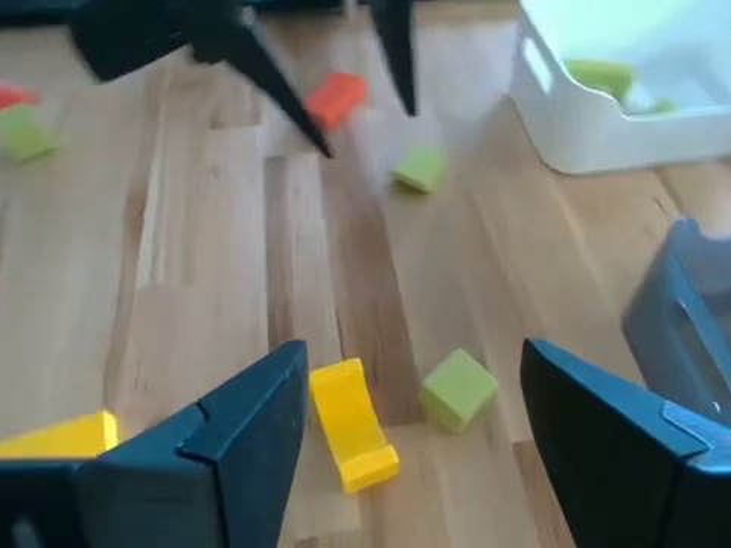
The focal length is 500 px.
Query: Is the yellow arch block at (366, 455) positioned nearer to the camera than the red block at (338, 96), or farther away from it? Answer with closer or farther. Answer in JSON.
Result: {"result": "closer"}
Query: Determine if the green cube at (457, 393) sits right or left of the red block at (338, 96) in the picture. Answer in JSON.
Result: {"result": "right"}
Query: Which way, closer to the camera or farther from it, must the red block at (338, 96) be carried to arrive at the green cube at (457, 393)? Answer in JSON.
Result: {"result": "closer"}
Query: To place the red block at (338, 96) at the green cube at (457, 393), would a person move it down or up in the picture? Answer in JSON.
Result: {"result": "down"}
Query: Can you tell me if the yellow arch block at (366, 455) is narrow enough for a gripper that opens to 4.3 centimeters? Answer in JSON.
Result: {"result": true}
